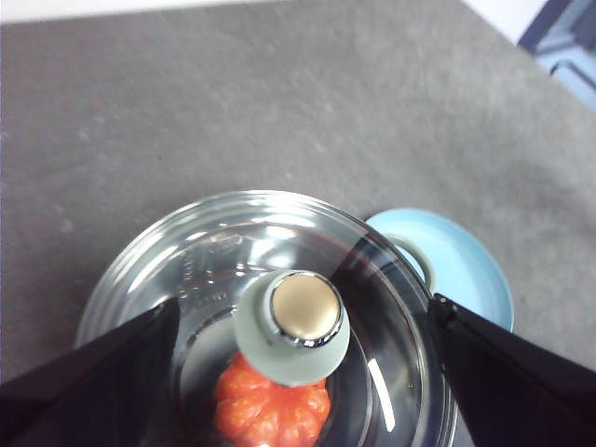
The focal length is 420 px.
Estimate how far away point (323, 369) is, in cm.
23.4
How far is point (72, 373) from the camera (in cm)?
8.5
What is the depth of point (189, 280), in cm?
32.5
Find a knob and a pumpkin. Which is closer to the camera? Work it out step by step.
Knob: at (293, 326), depth ≈ 22.2 cm
Pumpkin: at (271, 410), depth ≈ 26.2 cm
Depths: 22.2 < 26.2
Answer: knob
